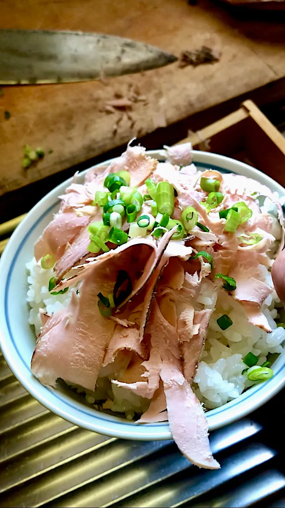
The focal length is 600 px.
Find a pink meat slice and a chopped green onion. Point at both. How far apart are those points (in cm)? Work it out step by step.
Pink meat slice: at (76, 337), depth ≈ 23.9 cm
Chopped green onion: at (165, 198), depth ≈ 24.9 cm
Difference in the image plane ≈ 6.7 cm
Depth difference = 24.9 - 23.9 = 1.0 cm
Straight-line distance = sqrt(difference in the image plane^2 + depth difference^2) = sqrt(6.7^2 + 1.0^2) = 6.8 cm
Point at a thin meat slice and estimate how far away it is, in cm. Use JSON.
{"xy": [186, 418], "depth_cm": 22.5}
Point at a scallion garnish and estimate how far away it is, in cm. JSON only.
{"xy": [121, 287], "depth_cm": 24.4}
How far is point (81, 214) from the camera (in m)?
0.260
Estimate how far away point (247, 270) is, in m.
0.251
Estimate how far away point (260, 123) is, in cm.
32.5
